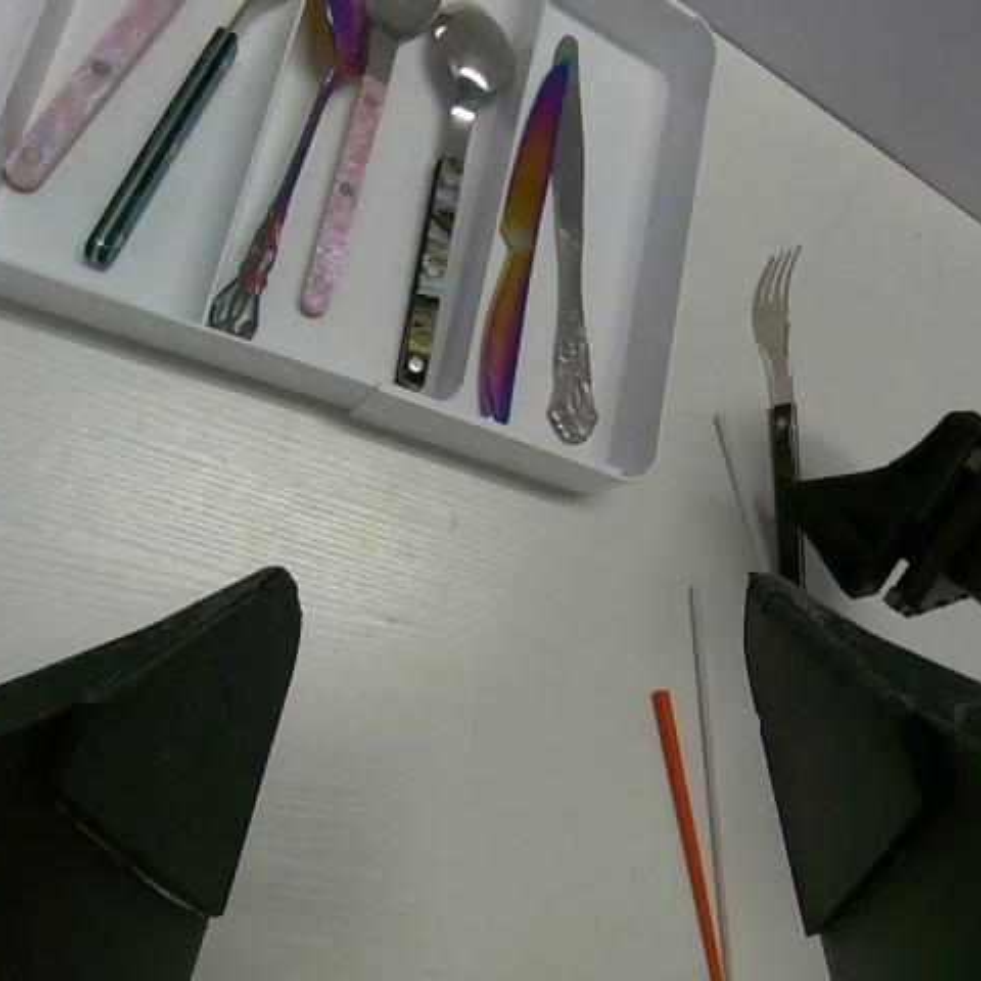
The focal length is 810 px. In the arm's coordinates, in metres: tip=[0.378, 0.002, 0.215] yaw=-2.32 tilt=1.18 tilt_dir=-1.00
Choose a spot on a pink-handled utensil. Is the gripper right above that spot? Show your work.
Pink-handled utensil: at (401, 31)
Spot straight below the gripper: (273, 638)
Gap right in the picture ≈ 0.029 m
Gap up in the picture ≈ 0.282 m
Picture right, in the arm's axes = (cos(yaw), sin(yaw)) = (cos(-2.32), sin(-2.32)) = (-0.681, -0.732)
Picture up, in the arm's axes = (-sin(yaw), cos(yaw)) = (0.732, -0.681)
Move = gap right · picture right + gap up · picture up = 0.029 · (-0.681, -0.732) + 0.282 · (0.732, -0.681) = (0.187, -0.213) m
New position = tip + move = (0.378, 0.002) + (0.187, -0.213) = (0.565, -0.211) m
Length of the move = √(0.187² + (-0.213)²) = 0.283 m
Lined up (within 0.02 m)? 0.283 ≥ 0.02, so no
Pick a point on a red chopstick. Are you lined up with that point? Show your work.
Red chopstick: at (665, 710)
Spot straight below the gripper: (273, 638)
Gap right in the picture ≈ 0.192 m
Gap up in the picture ≈ -0.029 m
Picture right, in the arm's axes = (cos(yaw), sin(yaw)) = (cos(-2.32), sin(-2.32)) = (-0.681, -0.732)
Picture up, in the arm's axes = (-sin(yaw), cos(yaw)) = (0.732, -0.681)
Move = gap right · picture right + gap up · picture up = 0.192 · (-0.681, -0.732) + (-0.029) · (0.732, -0.681) = (-0.152, -0.121) m
New position = tip + move = (0.378, 0.002) + (-0.152, -0.121) = (0.226, -0.119) m
Length of the move = √((-0.152)² + (-0.121)²) = 0.194 m
Lined up (within 0.02 m)? 0.194 ≥ 0.02, so no
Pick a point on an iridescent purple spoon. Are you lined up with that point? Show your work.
Iridescent purple spoon: at (231, 315)
Spot straight below the gripper: (273, 638)
Gap right in the picture ≈ -0.031 m
Gap up in the picture ≈ 0.126 m
Picture right, in the arm's axes = (cos(yaw), sin(yaw)) = (cos(-2.32), sin(-2.32)) = (-0.681, -0.732)
Picture up, in the arm's axes = (-sin(yaw), cos(yaw)) = (0.732, -0.681)
Move = gap right · picture right + gap up · picture up = -0.031 · (-0.681, -0.732) + 0.126 · (0.732, -0.681) = (0.113, -0.063) m
New position = tip + move = (0.378, 0.002) + (0.113, -0.063) = (0.491, -0.061) m
Length of the move = √(0.113² + (-0.063)²) = 0.129 m
Lined up (within 0.02 m)? 0.129 ≥ 0.02, so no
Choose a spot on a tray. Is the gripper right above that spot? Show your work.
Tray: at (246, 154)
Spot straight below the gripper: (273, 638)
Gap right in the picture ≈ -0.032 m
Gap up in the picture ≈ 0.201 m
Picture right, in the arm's axes = (cos(yaw), sin(yaw)) = (cos(-2.32), sin(-2.32)) = (-0.681, -0.732)
Picture up, in the arm's axes = (-sin(yaw), cos(yaw)) = (0.732, -0.681)
Move = gap right · picture right + gap up · picture up = -0.032 · (-0.681, -0.732) + 0.201 · (0.732, -0.681) = (0.169, -0.113) m
New position = tip + move = (0.378, 0.002) + (0.169, -0.113) = (0.547, -0.111) m
Length of the move = √(0.169² + (-0.113)²) = 0.203 m
Lined up (within 0.02 m)? 0.203 ≥ 0.02, so no
